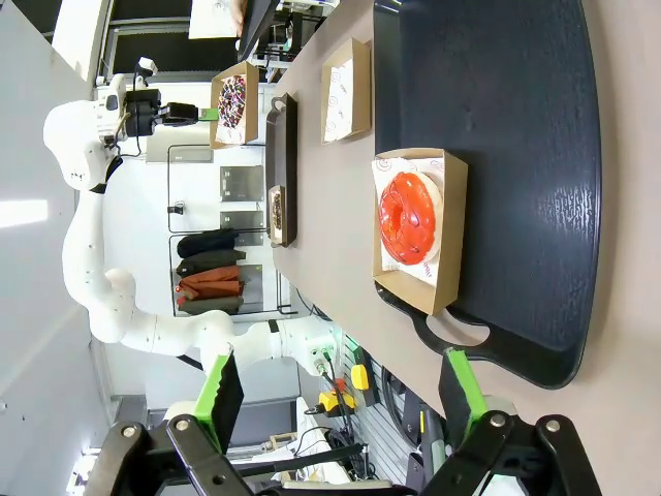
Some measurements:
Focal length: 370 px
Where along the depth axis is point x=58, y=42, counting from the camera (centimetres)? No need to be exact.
290 centimetres
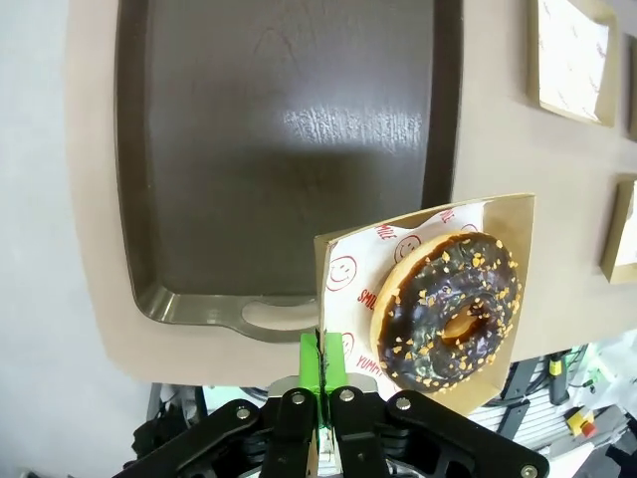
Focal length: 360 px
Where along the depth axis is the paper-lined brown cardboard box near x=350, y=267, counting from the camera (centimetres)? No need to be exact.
14 centimetres
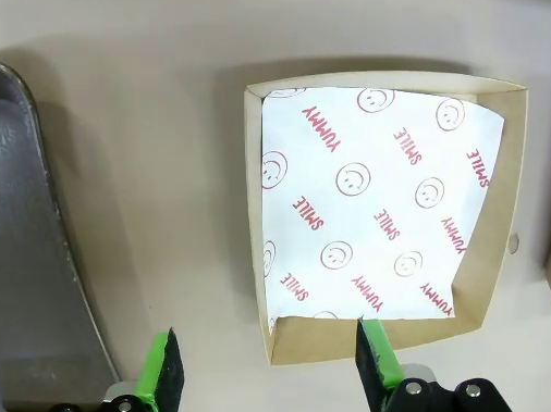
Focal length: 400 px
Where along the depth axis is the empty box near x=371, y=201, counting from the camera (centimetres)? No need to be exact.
20 centimetres
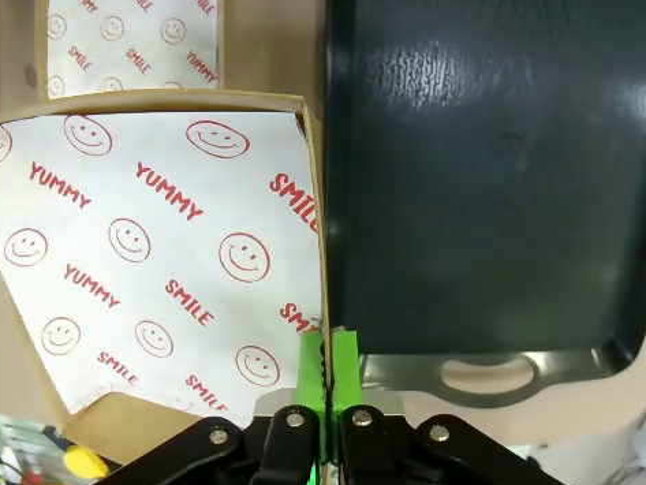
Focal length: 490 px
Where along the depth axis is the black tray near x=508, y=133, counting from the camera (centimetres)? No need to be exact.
33 centimetres
